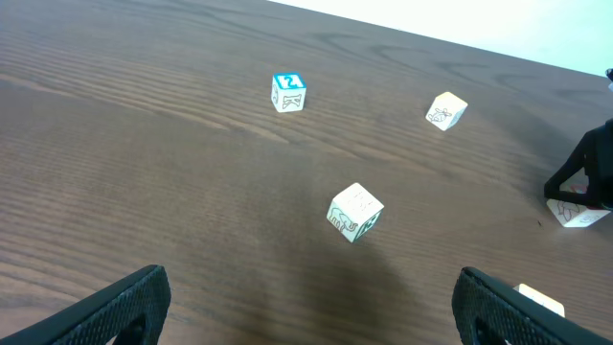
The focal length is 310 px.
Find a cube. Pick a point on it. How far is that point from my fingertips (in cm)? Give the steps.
Where the fingertips would meet: at (305, 283), depth ≈ 9.5 cm
Cube: at (354, 212), depth ≈ 23.4 cm
Forward = object depth - fingertip depth = 23.4 - 9.5 = 13.9 cm
Right of the fingertips ≈ 3.5 cm
Down from the fingertips ≈ -0.4 cm
Distance = √(forward² + right² + down²) = √(13.9² + 3.5² + (-0.4)²) = 14.3 cm
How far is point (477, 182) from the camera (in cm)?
32.1
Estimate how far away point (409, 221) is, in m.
0.274
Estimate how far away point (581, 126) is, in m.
0.431
